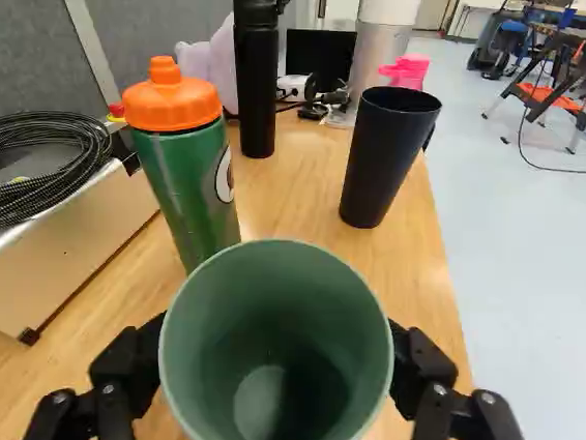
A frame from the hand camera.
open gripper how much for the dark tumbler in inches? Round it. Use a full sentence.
The width across the dark tumbler works out to 3 inches.
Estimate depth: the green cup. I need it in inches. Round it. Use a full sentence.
From the viewpoint of this photo, the green cup is 6 inches away.
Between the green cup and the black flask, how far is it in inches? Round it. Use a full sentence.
Between the black flask and the green cup, the distance is 16 inches.
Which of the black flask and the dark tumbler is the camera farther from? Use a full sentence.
Of the black flask and the dark tumbler, the one sitting further away is the black flask.
